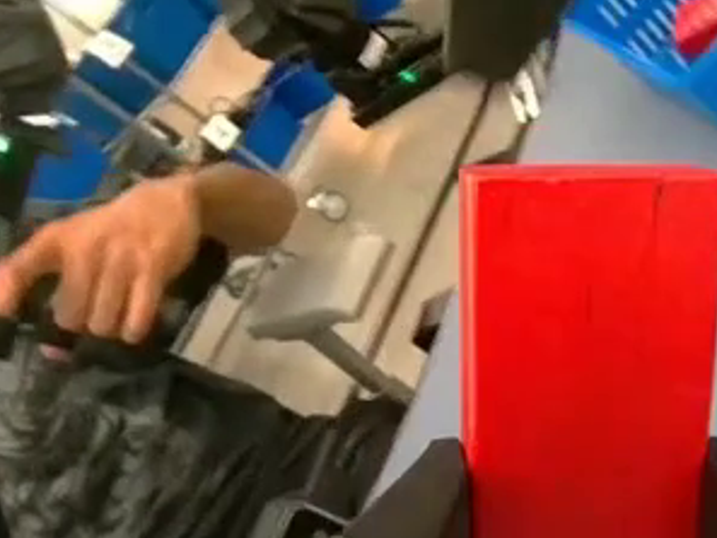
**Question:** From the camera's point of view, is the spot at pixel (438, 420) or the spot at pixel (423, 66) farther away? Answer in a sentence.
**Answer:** My answer is the spot at pixel (423, 66).

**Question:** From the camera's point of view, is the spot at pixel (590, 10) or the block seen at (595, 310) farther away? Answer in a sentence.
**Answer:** My answer is the spot at pixel (590, 10).

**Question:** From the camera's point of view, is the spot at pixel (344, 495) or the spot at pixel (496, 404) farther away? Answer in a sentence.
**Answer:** My answer is the spot at pixel (344, 495).

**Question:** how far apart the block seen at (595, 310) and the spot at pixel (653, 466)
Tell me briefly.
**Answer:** Around 22 millimetres, point to point.

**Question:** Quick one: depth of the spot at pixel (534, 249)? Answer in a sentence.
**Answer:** Its depth is about 91 millimetres.

